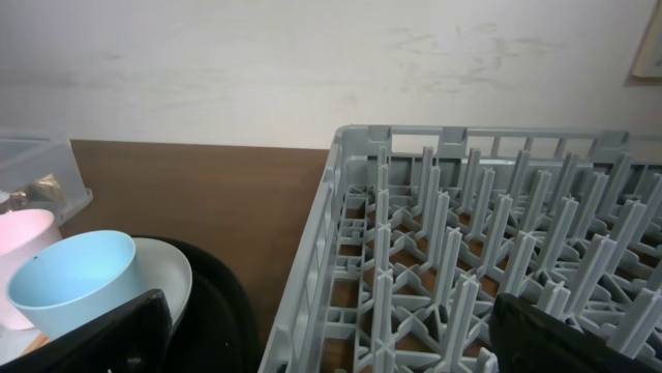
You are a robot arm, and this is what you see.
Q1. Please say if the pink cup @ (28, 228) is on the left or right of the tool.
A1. left

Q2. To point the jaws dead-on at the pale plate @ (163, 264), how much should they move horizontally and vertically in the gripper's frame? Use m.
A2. 0.175 left and 0.152 down

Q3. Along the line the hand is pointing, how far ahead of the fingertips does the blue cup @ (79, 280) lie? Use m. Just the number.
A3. 0.138

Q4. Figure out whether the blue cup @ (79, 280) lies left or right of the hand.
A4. left

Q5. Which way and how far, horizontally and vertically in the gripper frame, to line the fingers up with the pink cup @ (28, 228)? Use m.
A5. 0.257 left and 0.080 down

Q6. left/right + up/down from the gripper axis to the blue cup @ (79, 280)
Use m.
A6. 0.201 left and 0.109 down

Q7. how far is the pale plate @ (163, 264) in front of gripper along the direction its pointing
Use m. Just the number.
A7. 0.214

